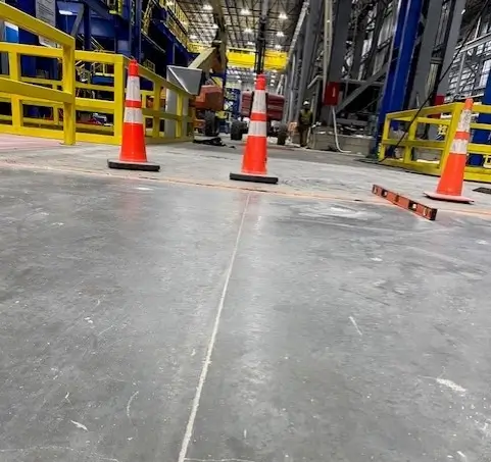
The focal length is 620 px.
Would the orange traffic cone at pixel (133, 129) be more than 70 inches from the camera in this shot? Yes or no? Yes
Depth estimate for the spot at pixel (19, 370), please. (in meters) 2.684
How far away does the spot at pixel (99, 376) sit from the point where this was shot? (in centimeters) 268.5
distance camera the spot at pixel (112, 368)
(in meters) 2.703
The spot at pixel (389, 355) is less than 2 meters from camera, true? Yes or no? No
